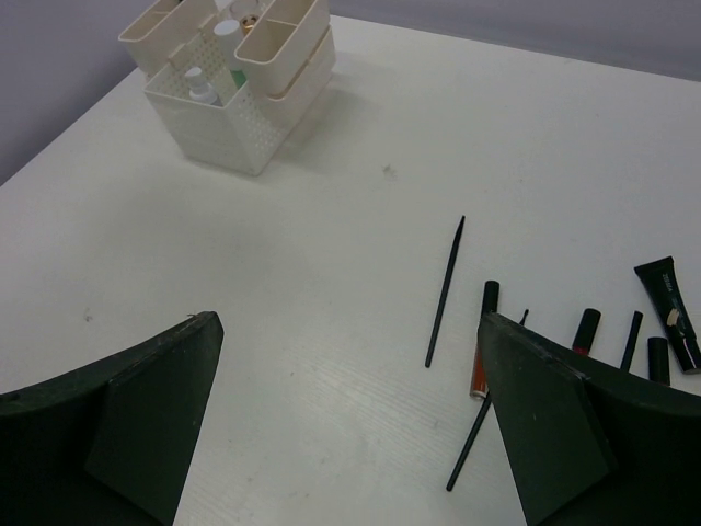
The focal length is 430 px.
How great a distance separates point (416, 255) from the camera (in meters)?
0.42

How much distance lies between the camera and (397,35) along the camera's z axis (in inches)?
24.29

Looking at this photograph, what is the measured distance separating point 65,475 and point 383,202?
1.350ft

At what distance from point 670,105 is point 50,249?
28.42 inches

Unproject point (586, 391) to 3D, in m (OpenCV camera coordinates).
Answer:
(0.045, 0.024, 0.080)

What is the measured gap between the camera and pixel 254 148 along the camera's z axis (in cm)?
48.6

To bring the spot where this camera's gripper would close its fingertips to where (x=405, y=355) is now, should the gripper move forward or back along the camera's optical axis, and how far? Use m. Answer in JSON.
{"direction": "forward", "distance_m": 0.220}

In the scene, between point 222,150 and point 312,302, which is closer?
point 312,302

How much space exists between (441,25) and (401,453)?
588 mm

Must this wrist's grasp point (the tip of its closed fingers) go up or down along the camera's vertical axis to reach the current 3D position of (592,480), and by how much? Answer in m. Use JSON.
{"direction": "down", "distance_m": 0.019}

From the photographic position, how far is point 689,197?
405 mm

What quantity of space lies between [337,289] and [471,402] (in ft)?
0.51

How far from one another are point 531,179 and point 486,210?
63 mm

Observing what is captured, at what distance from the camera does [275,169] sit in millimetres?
512

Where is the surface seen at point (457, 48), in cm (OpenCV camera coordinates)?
(15.0, -28.8, 57.9)

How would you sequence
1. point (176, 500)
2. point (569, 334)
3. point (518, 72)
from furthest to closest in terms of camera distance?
point (518, 72) → point (569, 334) → point (176, 500)

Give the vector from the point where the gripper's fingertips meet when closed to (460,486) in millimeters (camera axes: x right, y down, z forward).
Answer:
(83, 142, 162)

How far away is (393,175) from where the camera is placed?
18.80 inches

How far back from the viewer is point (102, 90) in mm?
681

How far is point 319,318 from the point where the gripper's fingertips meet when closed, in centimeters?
25.4

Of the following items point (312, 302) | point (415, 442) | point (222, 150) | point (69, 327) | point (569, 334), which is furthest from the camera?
point (222, 150)

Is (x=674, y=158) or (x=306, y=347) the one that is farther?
(x=674, y=158)

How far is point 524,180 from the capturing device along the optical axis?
44.6 centimetres

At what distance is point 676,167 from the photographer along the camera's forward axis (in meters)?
0.42

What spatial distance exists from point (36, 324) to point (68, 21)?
1.449 feet

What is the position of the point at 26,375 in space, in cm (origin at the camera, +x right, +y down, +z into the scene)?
(-31.3, 11.1, 41.7)
